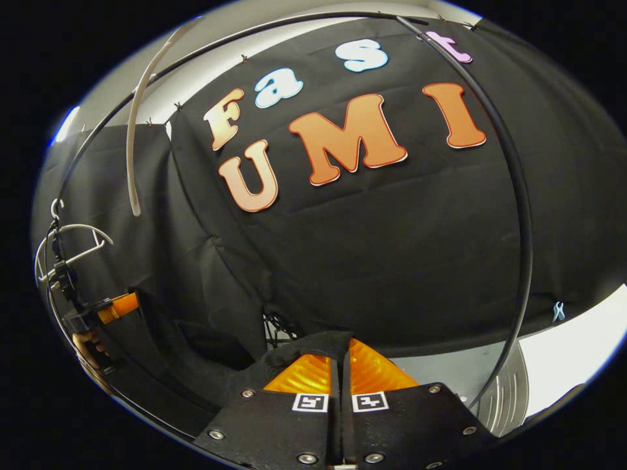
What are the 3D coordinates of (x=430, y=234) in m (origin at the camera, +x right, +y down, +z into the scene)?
(0.438, -0.004, 0.694)

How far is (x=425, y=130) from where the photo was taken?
1.852 ft

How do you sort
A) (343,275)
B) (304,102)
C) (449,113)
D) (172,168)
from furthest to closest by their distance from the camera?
1. (172,168)
2. (343,275)
3. (304,102)
4. (449,113)

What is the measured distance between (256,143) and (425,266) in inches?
37.19

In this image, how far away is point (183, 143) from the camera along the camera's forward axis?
40.25 inches

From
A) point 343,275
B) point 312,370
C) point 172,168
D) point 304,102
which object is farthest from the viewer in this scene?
point 172,168

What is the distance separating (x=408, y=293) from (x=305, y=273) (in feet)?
1.616

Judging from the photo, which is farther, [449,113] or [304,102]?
[304,102]

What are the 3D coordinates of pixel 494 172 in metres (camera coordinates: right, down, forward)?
(0.649, -0.270, 0.509)

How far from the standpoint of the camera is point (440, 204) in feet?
2.098

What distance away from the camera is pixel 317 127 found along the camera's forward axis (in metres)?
0.698

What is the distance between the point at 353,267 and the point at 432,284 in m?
0.364

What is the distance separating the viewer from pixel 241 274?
1097 mm

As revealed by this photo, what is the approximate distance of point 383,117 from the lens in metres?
0.602

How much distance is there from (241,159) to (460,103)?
980 mm

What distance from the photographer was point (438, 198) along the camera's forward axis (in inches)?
24.94

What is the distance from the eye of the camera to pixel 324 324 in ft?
3.623

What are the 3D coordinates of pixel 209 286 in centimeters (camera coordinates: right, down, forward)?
(-56.4, 30.3, 98.6)

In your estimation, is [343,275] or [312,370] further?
[343,275]

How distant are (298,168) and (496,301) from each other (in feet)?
3.867

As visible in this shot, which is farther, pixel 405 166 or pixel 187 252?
pixel 187 252

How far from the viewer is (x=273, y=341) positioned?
1.162 meters

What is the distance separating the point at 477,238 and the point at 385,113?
0.640 metres
